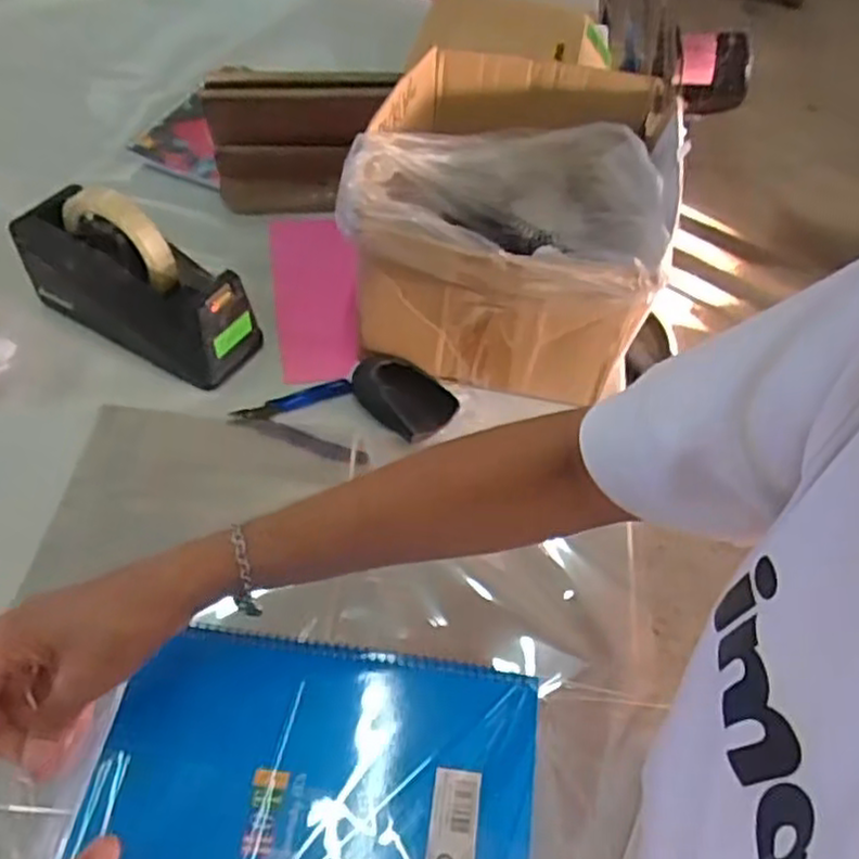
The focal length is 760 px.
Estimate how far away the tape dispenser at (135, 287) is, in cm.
66.4
